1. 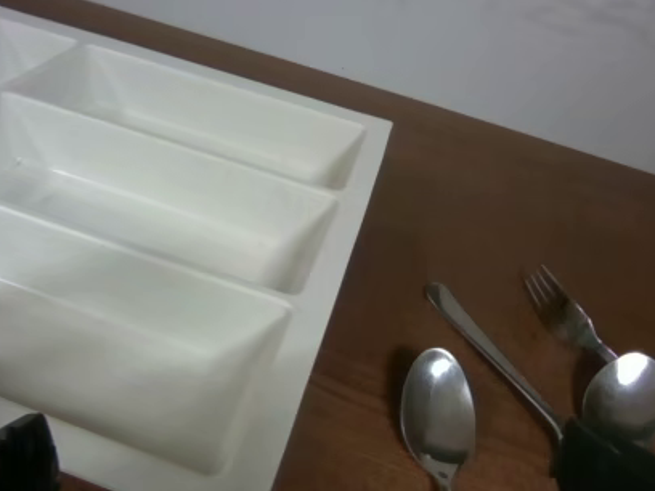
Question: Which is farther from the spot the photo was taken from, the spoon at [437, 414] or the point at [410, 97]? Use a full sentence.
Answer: Measured from the camera, the farther of the spoon at [437, 414] and the point at [410, 97] is the point at [410, 97].

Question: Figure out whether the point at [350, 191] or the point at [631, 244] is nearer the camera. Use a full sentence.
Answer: Looking at the point at [631, 244] and the point at [350, 191], the camera sits closer to the point at [350, 191].

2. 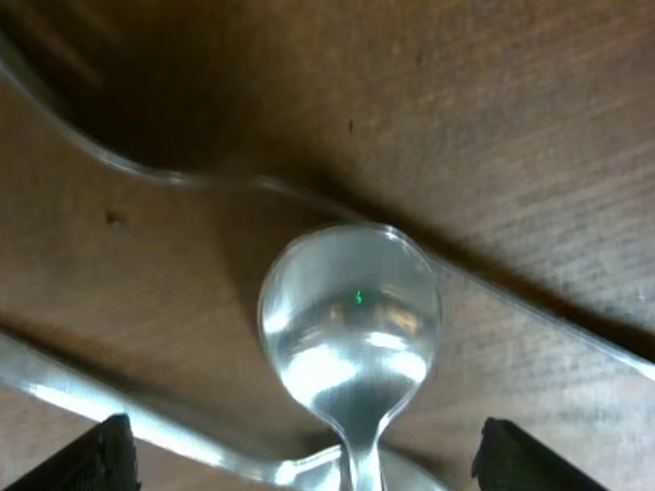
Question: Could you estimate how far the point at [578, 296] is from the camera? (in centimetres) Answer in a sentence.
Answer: The distance from the camera to the point at [578, 296] comes out to 13.0 cm.

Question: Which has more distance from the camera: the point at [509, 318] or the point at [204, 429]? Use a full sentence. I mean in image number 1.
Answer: Comparing how far the point at [204, 429] and the point at [509, 318] are from the camera, the farther is the point at [509, 318].

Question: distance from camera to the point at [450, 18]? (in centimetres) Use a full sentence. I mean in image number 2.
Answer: The camera is separated from the point at [450, 18] by 10.9 cm.

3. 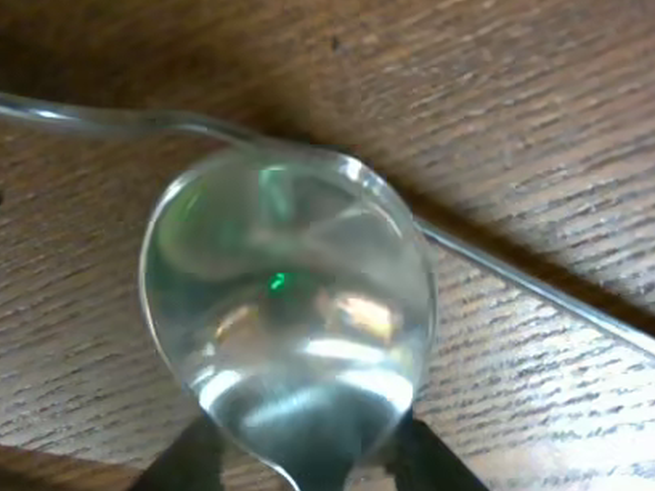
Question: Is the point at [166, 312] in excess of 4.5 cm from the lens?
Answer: Yep

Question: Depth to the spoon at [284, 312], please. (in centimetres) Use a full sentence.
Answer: The distance from the camera to the spoon at [284, 312] is 8.2 cm.

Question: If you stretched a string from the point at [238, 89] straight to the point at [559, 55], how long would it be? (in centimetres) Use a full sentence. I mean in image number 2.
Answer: Measured point to point, the point at [238, 89] and the point at [559, 55] are 6.8 cm apart.

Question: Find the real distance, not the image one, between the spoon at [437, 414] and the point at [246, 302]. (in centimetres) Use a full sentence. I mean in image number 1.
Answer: Taking depth into account, the spoon at [437, 414] and the point at [246, 302] are 11.0 cm apart.

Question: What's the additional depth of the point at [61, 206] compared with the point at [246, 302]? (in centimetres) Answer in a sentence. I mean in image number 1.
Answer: The depth of the point at [61, 206] minus the depth of the point at [246, 302] comes out to 8.3 cm.

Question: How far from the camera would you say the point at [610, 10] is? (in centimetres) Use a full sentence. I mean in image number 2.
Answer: From the lens, the point at [610, 10] is about 10.9 cm away.

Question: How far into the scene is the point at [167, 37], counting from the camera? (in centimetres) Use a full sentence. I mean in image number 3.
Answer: Along the camera's viewing axis, the point at [167, 37] is 7.3 cm out.

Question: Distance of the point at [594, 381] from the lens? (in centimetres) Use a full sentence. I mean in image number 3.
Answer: Looking through the camera, the point at [594, 381] is about 9.5 cm away.

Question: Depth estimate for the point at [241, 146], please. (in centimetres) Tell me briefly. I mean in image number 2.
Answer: The depth of the point at [241, 146] is 11.5 cm.

